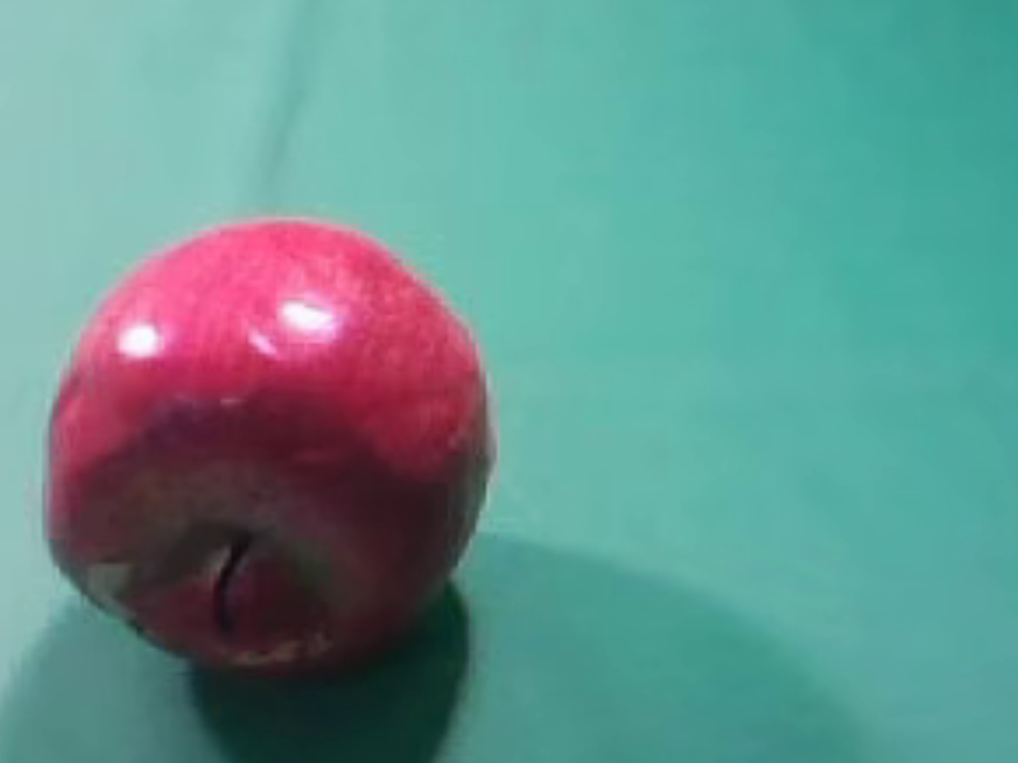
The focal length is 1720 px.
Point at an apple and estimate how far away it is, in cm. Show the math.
Location: (267, 439)
Edges: (269, 222), (269, 666)
Span in pixels = 666 - 222 = 444 px
Actual span ≈ 7.7 cm
Depth = focal length × actual span / span in pixels = 1720 × 7.7 / 444 = 29.8 cm
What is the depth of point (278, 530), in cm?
28.5
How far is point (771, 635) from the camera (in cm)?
33.1
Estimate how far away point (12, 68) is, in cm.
51.6
